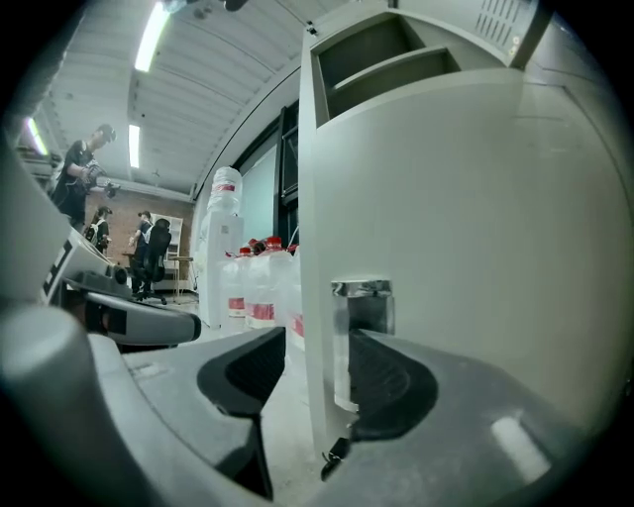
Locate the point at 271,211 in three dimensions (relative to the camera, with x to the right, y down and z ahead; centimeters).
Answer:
(-49.5, -46.2, 157.3)

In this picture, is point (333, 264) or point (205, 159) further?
point (205, 159)

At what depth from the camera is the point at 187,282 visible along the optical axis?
3.234m

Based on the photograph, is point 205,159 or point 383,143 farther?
point 205,159

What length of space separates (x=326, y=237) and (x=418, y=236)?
7.2 centimetres

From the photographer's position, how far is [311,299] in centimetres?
13.7

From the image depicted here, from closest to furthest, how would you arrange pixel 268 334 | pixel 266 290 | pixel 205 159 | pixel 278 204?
1. pixel 268 334
2. pixel 266 290
3. pixel 278 204
4. pixel 205 159

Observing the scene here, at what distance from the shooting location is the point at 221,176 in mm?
1100

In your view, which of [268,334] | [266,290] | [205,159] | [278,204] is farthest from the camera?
[205,159]

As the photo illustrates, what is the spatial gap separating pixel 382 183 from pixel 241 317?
797mm

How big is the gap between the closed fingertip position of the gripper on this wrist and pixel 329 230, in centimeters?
7.8

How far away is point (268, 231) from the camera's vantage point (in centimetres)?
158.3

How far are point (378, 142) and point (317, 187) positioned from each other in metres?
0.069

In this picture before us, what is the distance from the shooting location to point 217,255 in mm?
977

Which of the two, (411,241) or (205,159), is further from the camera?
(205,159)

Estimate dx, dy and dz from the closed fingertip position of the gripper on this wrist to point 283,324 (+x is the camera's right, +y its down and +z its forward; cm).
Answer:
(-10.3, 18.1, 35.6)

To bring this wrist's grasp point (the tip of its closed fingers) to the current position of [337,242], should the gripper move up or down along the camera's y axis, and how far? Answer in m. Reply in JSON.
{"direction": "up", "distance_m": 0.062}

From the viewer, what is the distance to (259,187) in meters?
1.827

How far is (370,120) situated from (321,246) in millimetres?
127

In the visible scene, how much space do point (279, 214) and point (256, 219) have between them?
24.69 inches

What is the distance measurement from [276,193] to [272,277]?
109.8cm

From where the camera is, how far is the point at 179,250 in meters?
3.214

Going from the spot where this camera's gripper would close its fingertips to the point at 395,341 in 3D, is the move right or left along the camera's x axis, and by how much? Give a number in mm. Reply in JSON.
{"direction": "right", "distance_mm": 50}

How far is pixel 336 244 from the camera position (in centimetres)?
12.3

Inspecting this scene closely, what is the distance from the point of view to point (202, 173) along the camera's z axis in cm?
294.9

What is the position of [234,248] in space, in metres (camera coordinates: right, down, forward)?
(-0.650, -0.043, 1.091)

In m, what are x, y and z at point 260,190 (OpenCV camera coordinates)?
(-0.740, -0.817, 1.794)
